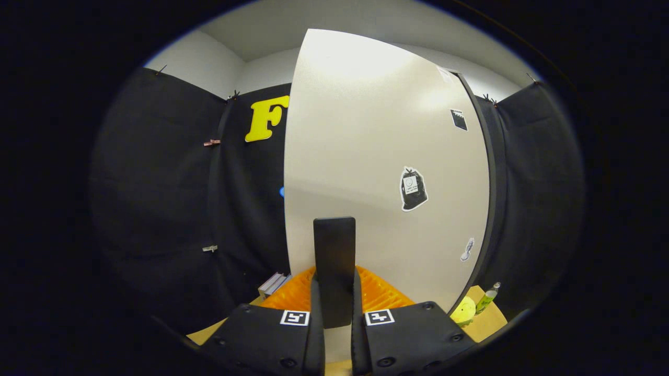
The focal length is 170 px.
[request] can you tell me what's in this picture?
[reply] it's a fisheye view from a gripper facing a big pale panel with stickers on it, with black curtains around it, a yellow letter on the left and something orange behind the gripper.
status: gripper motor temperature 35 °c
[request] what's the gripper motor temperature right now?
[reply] the gripper motor temperature is 35 °c.
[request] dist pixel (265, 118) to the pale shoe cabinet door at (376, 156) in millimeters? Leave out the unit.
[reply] 969
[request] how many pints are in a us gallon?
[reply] there are 8 pints in a us gallon.
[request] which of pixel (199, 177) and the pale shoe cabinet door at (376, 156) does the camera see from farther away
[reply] pixel (199, 177)
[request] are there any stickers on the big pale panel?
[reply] yes, there are a few stickers on it.
